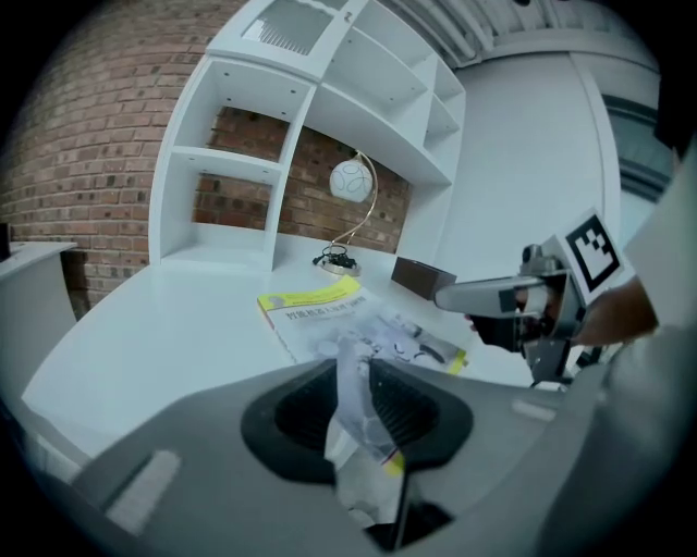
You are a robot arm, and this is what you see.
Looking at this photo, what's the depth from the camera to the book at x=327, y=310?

9.7 inches.

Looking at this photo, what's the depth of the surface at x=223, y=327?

6.7 inches.

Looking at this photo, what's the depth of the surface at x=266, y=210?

22.8 inches.

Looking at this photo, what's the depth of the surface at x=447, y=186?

26.7 inches.

